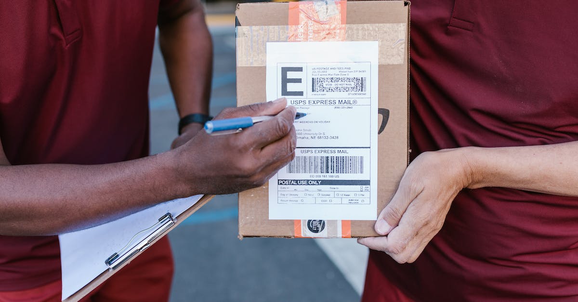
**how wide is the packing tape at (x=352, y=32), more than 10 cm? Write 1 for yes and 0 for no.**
0

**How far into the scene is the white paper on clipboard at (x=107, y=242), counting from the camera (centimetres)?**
93.0 cm.

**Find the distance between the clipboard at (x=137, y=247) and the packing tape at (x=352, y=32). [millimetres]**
375 mm.

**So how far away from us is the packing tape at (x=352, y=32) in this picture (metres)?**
0.870 m.

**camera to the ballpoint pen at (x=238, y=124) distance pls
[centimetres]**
80.2 cm.

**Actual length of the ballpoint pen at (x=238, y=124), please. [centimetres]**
11.5 cm.

